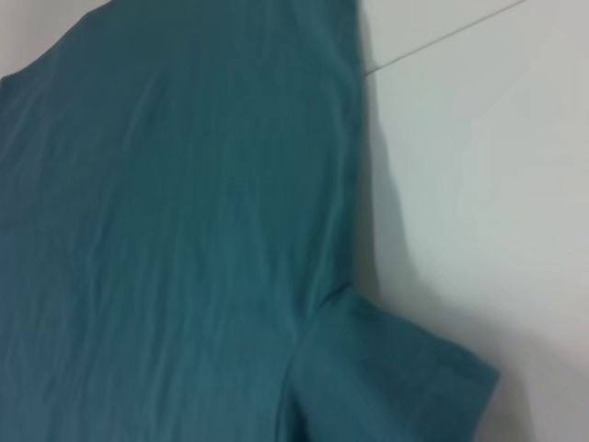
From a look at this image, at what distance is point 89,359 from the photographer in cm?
41.4

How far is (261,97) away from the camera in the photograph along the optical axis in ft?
1.36

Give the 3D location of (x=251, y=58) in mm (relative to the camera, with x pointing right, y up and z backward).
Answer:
(-38, 129, -439)

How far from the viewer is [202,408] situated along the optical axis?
0.33 metres

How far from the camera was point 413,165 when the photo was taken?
0.31 metres

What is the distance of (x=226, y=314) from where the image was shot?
1.146 feet

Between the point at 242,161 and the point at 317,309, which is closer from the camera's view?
the point at 317,309

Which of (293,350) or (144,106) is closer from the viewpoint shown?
(293,350)

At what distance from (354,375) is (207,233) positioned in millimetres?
164

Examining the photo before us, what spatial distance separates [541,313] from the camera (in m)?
0.24

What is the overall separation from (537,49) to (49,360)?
40.6 centimetres

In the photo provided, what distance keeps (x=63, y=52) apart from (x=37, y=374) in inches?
14.92

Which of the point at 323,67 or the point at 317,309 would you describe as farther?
the point at 323,67

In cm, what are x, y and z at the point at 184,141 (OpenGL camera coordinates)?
(-9.3, 6.6, -45.1)

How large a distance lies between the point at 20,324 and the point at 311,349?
0.32m

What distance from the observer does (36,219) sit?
546 mm

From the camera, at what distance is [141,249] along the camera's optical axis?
42.9 centimetres
